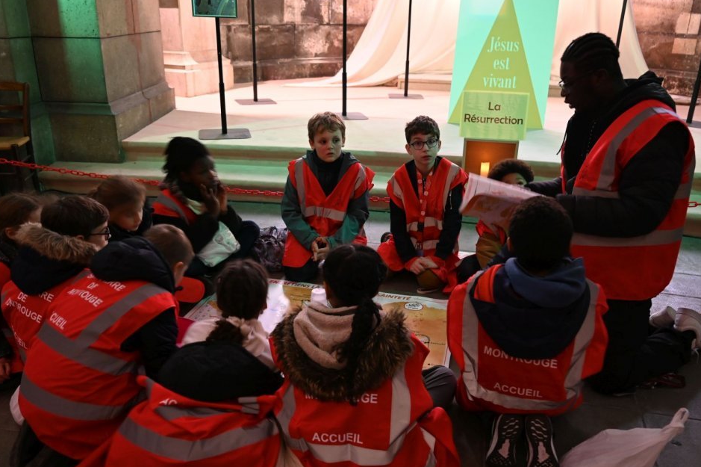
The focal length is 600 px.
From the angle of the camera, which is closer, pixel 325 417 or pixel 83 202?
pixel 325 417

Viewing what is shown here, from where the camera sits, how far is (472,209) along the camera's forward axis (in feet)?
9.14

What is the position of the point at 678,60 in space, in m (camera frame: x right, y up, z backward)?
(4.94, 2.60, -9.11)

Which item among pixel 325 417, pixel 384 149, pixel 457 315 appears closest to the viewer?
pixel 325 417

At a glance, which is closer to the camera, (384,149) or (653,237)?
(653,237)

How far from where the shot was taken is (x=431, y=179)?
3.78m

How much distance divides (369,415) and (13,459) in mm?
1348

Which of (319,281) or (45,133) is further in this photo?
(45,133)

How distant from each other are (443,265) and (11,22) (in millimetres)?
4457

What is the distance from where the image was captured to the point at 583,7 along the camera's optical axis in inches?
317

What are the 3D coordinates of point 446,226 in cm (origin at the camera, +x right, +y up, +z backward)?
(60, 5, -380)

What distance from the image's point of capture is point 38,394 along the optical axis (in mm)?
2129

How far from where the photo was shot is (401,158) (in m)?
5.72

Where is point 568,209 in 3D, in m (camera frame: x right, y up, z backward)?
(0.93, 0.10, -2.58)

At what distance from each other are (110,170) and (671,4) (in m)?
8.27

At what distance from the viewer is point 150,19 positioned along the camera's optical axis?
22.0 ft

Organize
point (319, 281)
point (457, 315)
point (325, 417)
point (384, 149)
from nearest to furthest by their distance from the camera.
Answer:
point (325, 417)
point (457, 315)
point (319, 281)
point (384, 149)

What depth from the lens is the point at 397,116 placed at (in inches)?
286

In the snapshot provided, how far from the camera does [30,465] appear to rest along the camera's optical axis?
216cm

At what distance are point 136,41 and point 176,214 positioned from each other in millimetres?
3646

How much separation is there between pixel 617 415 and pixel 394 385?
4.16 ft

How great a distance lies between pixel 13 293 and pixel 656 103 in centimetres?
283

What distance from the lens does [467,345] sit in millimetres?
2374
